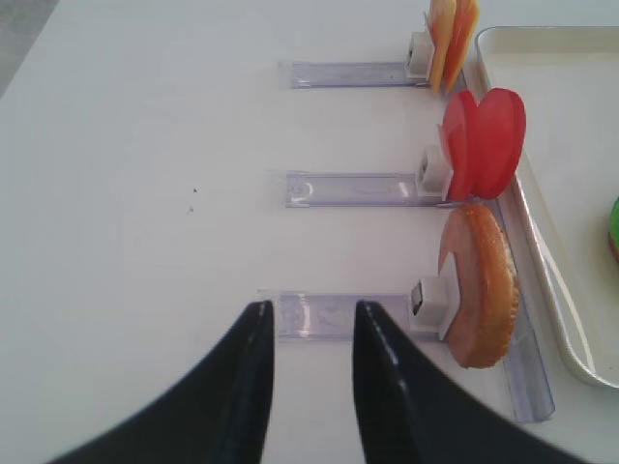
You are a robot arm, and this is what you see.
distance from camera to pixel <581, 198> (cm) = 39
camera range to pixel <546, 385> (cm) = 30
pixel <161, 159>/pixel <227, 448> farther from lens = pixel <161, 159>
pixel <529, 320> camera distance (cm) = 32
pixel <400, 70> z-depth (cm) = 49
